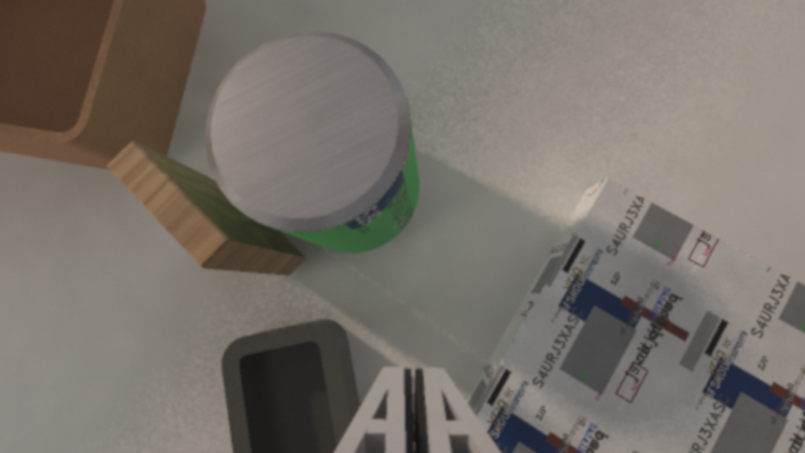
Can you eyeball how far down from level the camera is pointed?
82°
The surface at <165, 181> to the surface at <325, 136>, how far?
6.1 cm
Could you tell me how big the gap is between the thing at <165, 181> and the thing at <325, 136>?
0.9 cm
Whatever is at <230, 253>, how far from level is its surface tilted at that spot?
90°
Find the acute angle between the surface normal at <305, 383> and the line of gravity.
0°
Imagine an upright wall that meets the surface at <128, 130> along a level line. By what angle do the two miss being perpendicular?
90°
